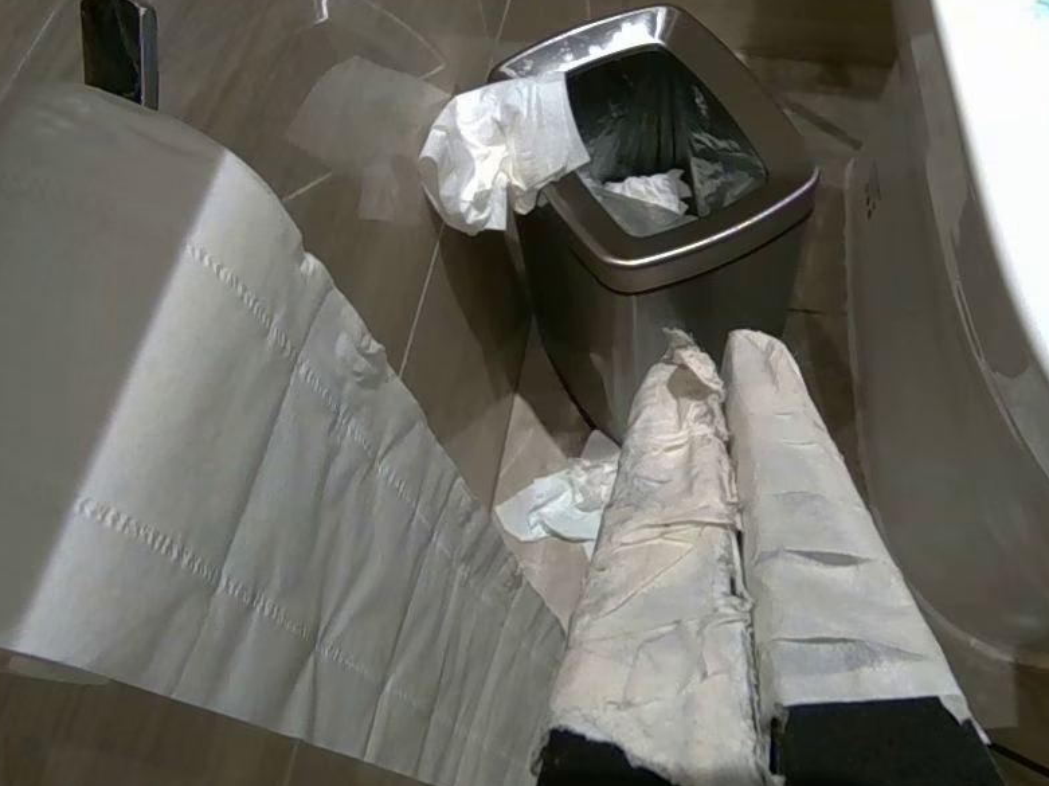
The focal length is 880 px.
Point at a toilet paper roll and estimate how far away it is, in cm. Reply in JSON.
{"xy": [42, 366], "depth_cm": 15.5}
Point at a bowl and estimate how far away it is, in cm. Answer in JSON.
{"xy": [982, 190], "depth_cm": 42.1}
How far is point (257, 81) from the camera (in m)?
0.357
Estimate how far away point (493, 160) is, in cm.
58.5
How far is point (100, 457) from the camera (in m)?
0.157
